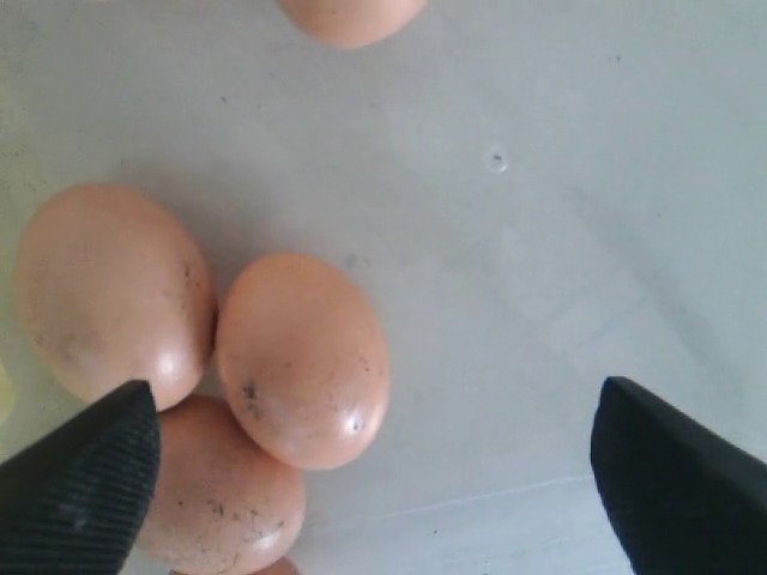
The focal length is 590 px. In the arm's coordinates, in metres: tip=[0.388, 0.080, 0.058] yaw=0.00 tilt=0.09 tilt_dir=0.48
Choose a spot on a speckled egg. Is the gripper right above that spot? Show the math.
Speckled egg: at (302, 361)
Going straight down, the gripper lands at: (373, 384)
Offset right in the image ≈ -0.016 m
Offset up in the image ≈ 0.006 m
Image right, in the arm's axes = (cos(yaw), sin(yaw)) = (cos(0.00), sin(0.00)) = (1.000, 0.000)
Image up, in the arm's axes = (-sin(yaw), cos(yaw)) = (0.000, 1.000)
Move = offset right * image right + offset up * image up = -0.016 * (1.000, 0.000) + 0.006 * (0.000, 1.000) = (-0.016, 0.006) m
Goal = tip + move = (0.388, 0.080) + (-0.016, 0.006) = (0.372, 0.086) m
Length of the move = sqrt((-0.016)^2 + 0.006^2) = 0.017 m
Lined up (within 0.02 m)? 0.017 < 0.02, so yes
